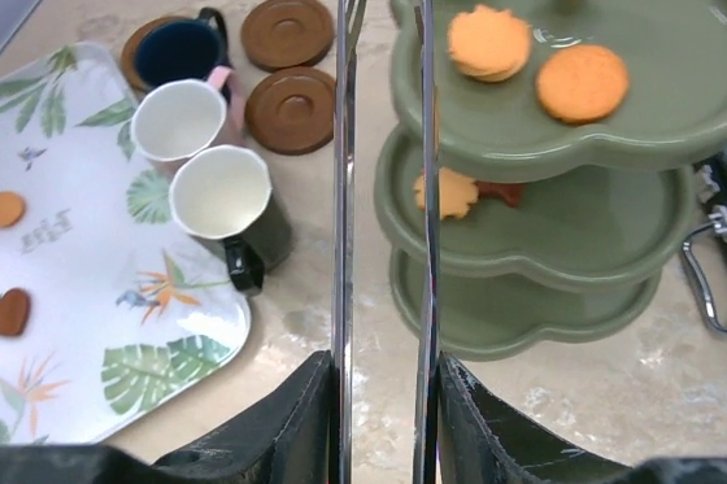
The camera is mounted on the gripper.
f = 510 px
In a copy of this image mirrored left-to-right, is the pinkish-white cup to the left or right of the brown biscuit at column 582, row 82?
Right
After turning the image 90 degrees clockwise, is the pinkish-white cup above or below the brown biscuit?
Above
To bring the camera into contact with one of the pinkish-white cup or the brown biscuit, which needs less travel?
The brown biscuit
